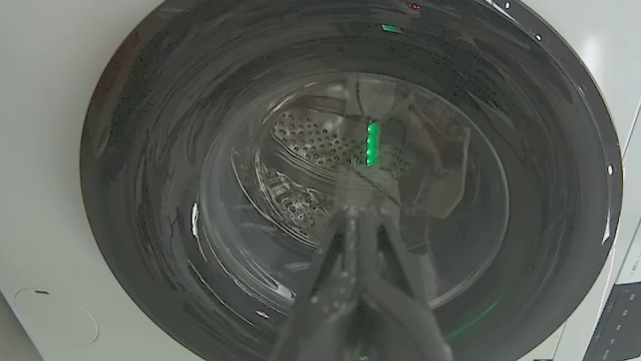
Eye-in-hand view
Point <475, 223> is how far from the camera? 18.7 in
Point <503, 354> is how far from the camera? 19.5 in
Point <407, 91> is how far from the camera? 16.0 in
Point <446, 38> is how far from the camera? 14.0 in
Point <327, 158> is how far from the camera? 19.3 in
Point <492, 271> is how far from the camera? 19.0 in
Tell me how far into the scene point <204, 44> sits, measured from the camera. 15.2 in
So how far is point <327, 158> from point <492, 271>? 8.0 in
